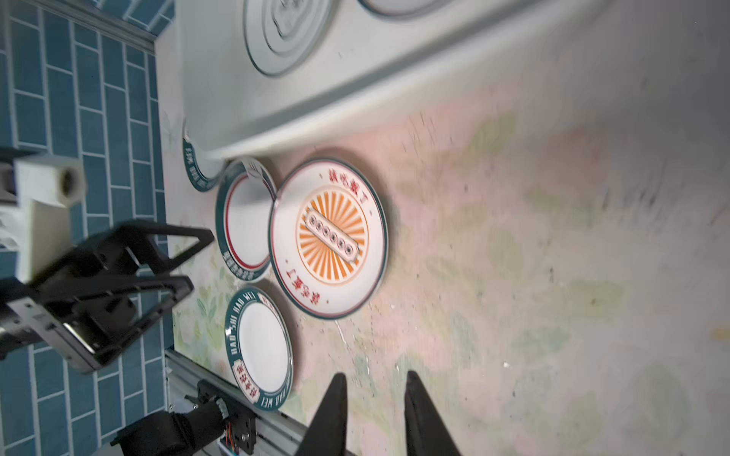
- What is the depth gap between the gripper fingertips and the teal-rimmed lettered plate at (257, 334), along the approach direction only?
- Around 9.9 in.
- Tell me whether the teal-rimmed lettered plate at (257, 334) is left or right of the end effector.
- Left.
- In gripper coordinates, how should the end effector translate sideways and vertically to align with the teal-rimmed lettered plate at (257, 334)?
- 7.2 in left, 9.5 in down.
